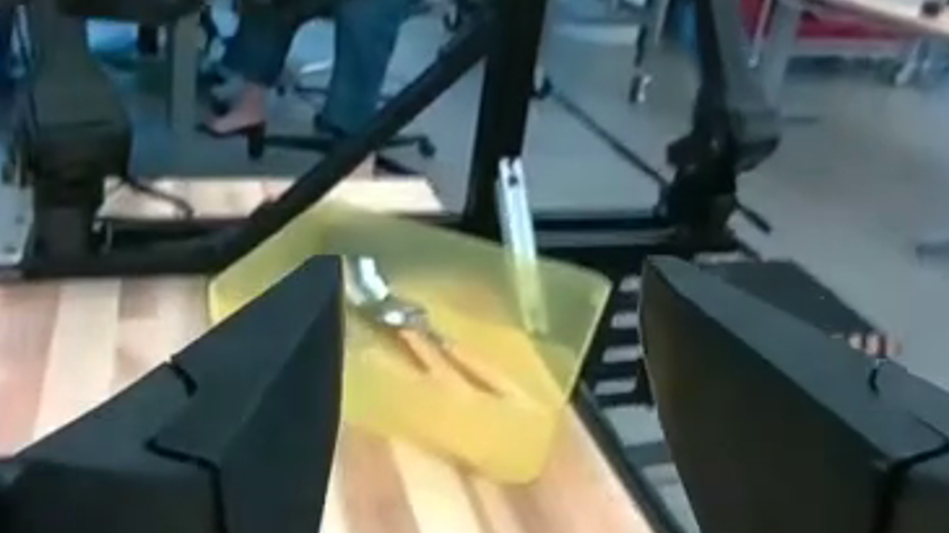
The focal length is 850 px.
Report the horizontal and vertical correction that brings the gripper in line with the yellow tray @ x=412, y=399. [millimetres] Answer in JSON. Count left and down as positive.

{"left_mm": 15, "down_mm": 277}

